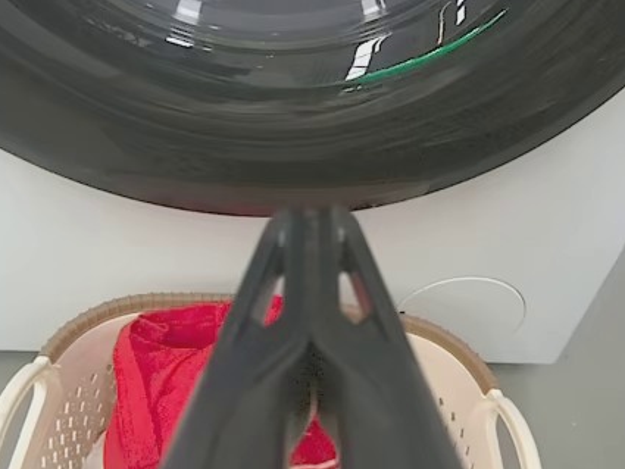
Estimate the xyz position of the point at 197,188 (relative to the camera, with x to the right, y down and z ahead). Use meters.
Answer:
(-0.069, -0.028, 0.436)

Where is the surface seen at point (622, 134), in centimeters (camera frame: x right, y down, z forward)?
(19.5, -6.2, 43.6)

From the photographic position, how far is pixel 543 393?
65.0 centimetres

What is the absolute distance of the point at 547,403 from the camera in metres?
0.642

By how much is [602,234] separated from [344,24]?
0.799 ft

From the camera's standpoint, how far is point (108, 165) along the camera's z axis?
0.421 m

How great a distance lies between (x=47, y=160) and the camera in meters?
0.412

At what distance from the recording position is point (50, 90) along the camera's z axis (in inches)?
15.83

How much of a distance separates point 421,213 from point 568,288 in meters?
0.141

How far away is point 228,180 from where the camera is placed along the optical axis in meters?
0.438

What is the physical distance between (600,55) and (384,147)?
133mm

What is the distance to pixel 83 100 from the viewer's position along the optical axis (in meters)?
0.410

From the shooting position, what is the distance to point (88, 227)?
1.574ft

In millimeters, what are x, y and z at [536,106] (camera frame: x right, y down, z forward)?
(131, -74, 407)

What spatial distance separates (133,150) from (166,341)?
131mm

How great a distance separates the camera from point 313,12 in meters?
0.410
